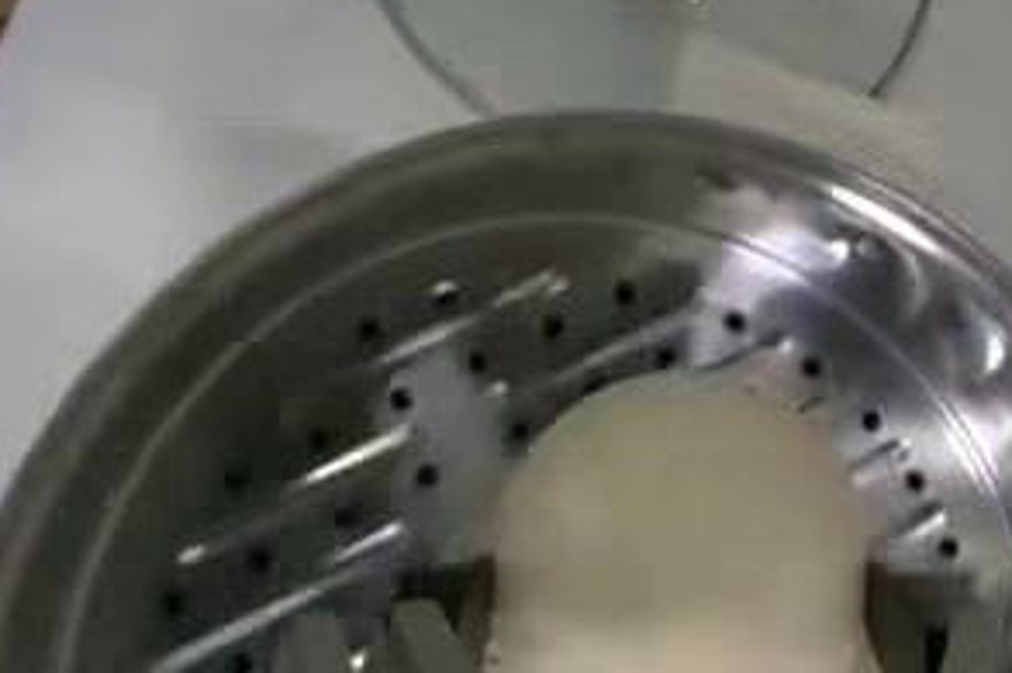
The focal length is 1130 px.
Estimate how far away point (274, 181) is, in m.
0.477
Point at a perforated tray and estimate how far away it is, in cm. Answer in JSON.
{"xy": [274, 564], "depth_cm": 30.9}
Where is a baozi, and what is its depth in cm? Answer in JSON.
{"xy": [682, 526], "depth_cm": 22.3}
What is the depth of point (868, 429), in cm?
34.3
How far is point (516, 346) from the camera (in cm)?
33.4
